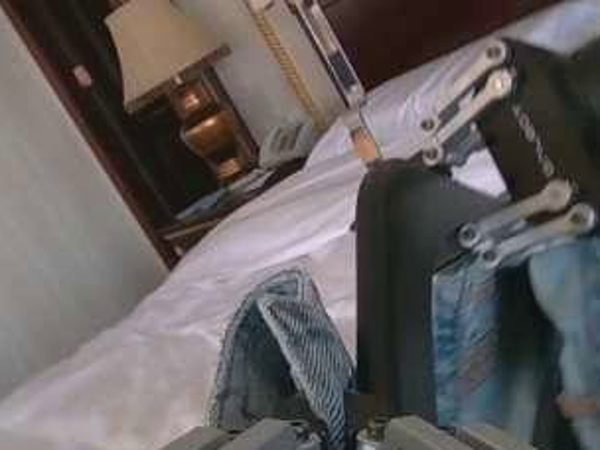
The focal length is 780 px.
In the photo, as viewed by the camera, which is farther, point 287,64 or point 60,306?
point 60,306

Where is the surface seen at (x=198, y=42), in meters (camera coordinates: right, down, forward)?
(-0.364, -0.650, 2.771)

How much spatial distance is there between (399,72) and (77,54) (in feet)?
6.815

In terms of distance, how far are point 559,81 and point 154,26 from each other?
2.548 meters

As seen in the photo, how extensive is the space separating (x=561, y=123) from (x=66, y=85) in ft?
12.732

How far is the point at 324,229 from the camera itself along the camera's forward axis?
141.5cm

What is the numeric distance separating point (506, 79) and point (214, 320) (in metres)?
1.118

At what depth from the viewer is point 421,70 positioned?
7.510 feet

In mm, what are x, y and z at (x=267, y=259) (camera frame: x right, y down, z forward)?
(-65, 68, 1531)

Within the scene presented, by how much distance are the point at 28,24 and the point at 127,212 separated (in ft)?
3.483

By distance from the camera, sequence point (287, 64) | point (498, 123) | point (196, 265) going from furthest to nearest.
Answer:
point (287, 64) > point (196, 265) > point (498, 123)

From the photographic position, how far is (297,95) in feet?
9.488

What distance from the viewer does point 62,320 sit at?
3.765 meters

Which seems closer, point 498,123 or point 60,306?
point 498,123

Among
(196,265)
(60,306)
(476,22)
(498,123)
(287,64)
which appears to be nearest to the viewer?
(498,123)

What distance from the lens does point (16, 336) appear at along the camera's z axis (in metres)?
3.608

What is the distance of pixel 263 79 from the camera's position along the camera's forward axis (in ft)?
9.728

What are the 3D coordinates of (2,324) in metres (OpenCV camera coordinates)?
(-1.383, 0.464, 3.581)

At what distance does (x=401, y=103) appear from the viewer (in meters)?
2.044

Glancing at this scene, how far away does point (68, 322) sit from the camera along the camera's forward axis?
378.7 centimetres

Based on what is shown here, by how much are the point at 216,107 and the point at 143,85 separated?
0.301 meters

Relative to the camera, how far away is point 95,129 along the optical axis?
3.980 metres
